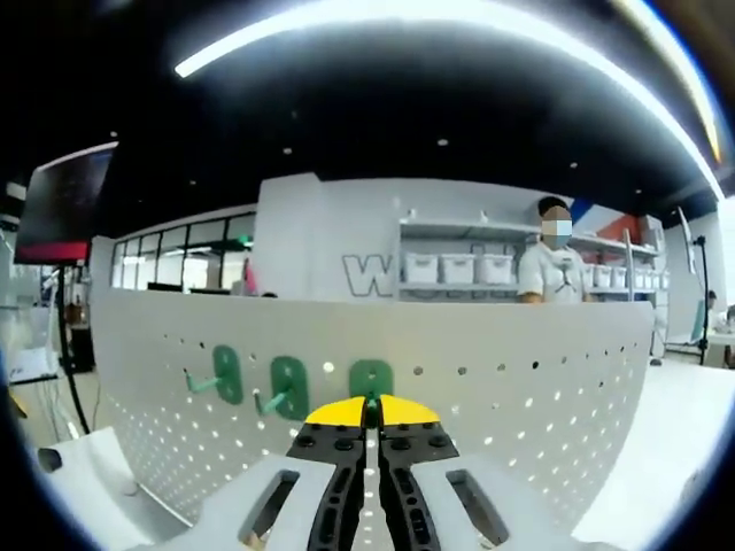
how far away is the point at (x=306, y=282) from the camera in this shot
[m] 2.620 metres from the camera.
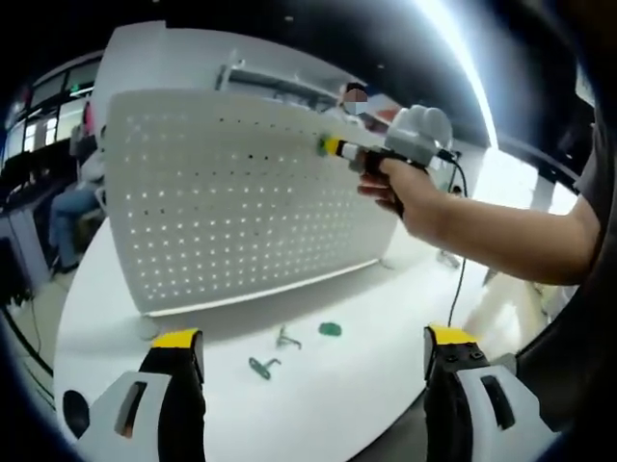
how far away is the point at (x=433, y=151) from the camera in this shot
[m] 0.186 metres from the camera.
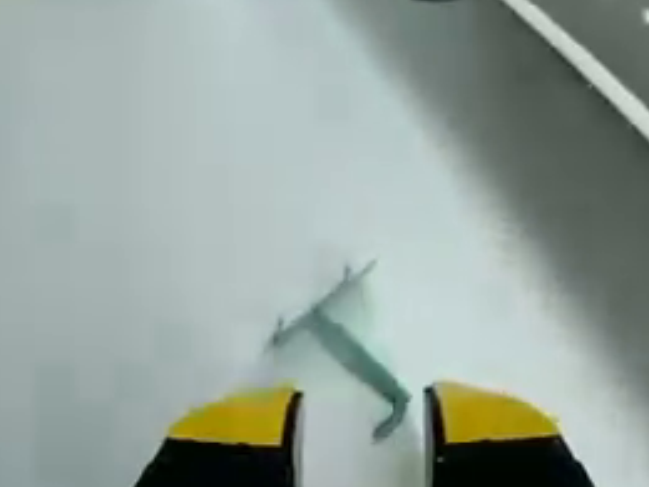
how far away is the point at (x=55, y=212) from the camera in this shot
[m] 0.188 metres from the camera.
